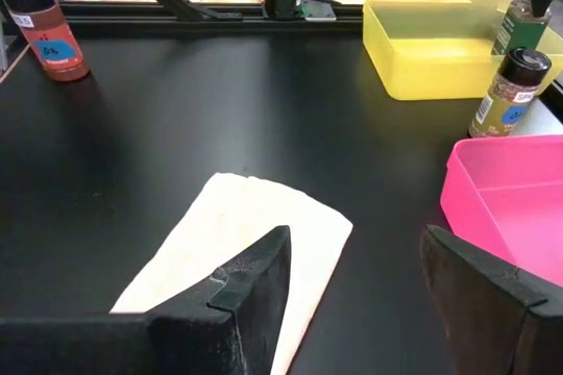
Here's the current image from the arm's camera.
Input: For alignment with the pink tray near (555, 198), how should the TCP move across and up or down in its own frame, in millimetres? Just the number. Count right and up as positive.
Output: [226, -84]
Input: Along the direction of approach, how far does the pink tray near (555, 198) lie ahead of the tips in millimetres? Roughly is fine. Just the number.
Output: 233
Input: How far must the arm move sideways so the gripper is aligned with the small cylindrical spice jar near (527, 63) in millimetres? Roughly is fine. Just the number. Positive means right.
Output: 182
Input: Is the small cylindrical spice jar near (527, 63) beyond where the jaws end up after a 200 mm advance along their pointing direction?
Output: yes
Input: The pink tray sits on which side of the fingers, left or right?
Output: right
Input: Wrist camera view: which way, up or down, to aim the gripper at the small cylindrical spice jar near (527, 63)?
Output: up
